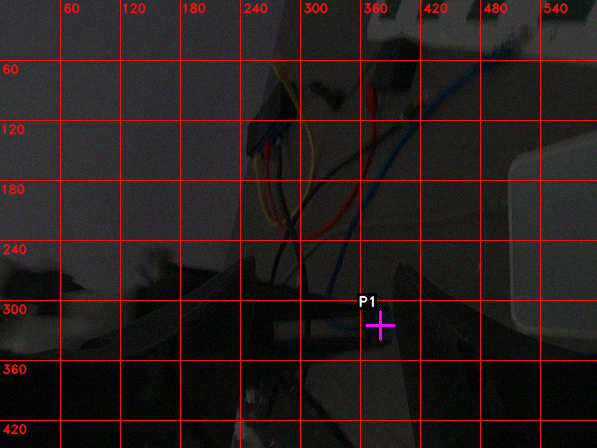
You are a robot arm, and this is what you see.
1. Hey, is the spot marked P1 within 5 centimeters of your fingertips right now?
nope
